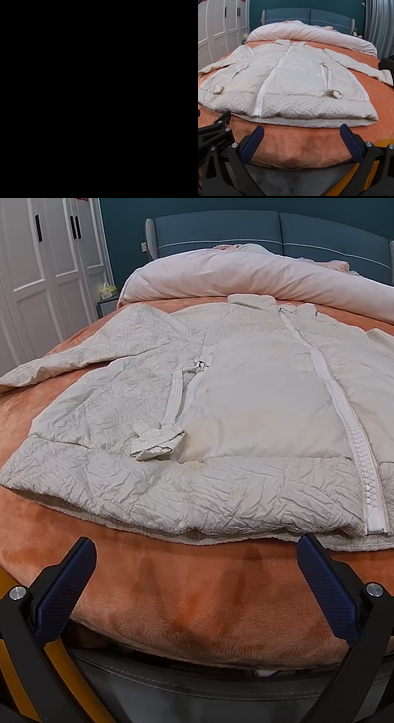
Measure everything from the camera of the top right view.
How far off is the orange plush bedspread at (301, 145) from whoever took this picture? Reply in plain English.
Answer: That's 14.1 cm.
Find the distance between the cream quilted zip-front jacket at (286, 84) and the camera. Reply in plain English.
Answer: I'd say 17.4 cm.
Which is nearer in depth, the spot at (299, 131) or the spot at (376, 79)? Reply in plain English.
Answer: Closer: the spot at (299, 131)
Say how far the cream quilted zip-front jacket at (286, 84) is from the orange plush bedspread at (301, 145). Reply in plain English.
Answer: ~11.2 cm
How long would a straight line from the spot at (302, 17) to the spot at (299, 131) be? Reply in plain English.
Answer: 195.5 cm
